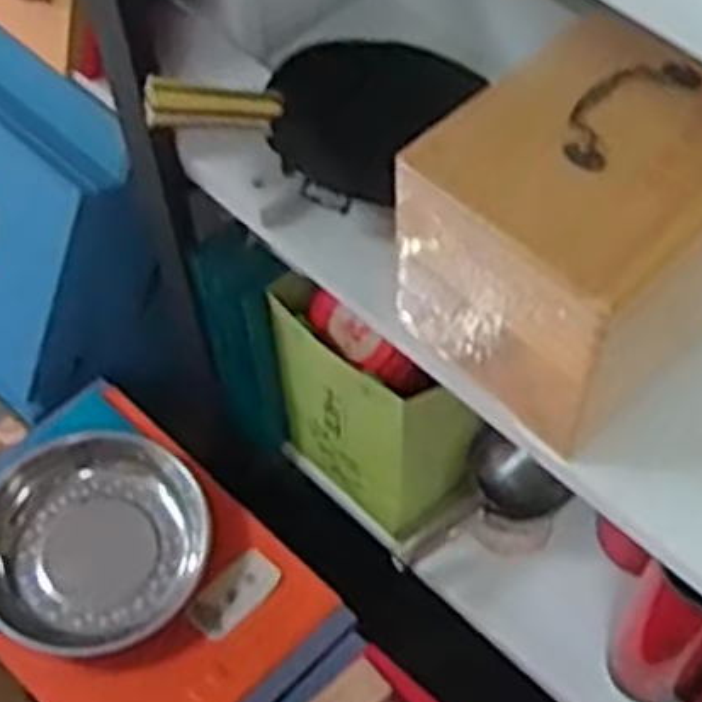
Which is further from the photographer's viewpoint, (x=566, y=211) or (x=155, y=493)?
(x=155, y=493)

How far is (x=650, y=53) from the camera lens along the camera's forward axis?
0.628m

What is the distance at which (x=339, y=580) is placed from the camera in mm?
1340

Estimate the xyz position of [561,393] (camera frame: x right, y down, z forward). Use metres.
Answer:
(0.120, 0.024, 0.619)

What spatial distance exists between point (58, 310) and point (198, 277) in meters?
0.209

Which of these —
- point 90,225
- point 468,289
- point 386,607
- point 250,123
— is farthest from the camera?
point 386,607

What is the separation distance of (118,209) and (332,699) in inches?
18.73

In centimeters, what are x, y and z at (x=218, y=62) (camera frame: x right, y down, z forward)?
(-10.3, -22.5, 87.6)

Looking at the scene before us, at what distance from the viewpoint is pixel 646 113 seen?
0.612m

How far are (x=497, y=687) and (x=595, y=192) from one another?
0.895 m

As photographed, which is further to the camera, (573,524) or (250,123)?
(573,524)

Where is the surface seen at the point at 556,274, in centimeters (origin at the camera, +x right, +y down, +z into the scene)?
(10.6, -3.9, 56.2)

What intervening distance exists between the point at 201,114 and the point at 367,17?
0.248 metres

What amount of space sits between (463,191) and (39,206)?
53.8cm

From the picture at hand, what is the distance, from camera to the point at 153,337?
1.156 meters

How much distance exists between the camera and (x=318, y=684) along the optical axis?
35.37 inches

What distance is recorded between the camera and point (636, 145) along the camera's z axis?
0.600m

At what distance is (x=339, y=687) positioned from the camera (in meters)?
0.894

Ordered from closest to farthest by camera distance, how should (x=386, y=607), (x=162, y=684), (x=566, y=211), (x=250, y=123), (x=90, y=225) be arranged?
(x=566, y=211), (x=250, y=123), (x=162, y=684), (x=90, y=225), (x=386, y=607)

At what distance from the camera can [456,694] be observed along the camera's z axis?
133.1cm

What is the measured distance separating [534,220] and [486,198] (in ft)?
0.094

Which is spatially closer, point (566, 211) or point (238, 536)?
point (566, 211)

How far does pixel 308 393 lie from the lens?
905 mm
